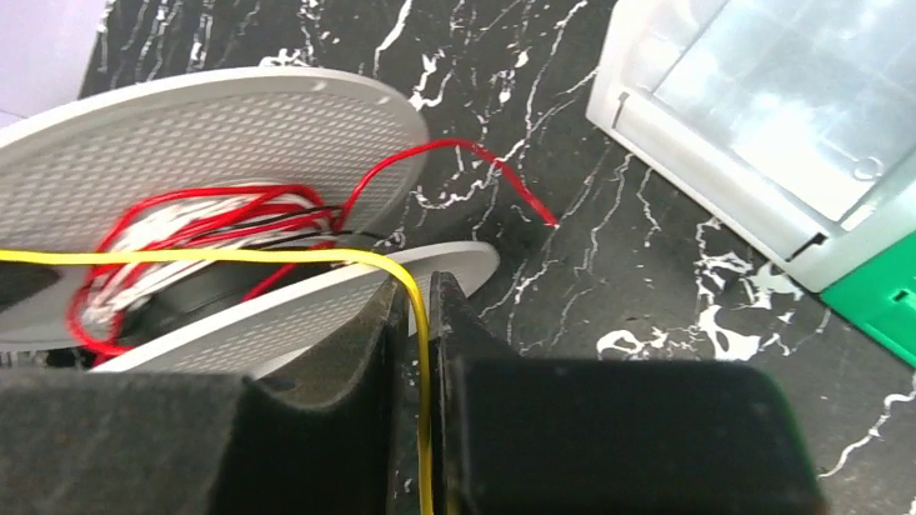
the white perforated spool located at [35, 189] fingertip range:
10.7 cm
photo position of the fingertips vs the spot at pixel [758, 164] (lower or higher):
lower
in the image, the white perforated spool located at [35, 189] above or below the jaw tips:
above
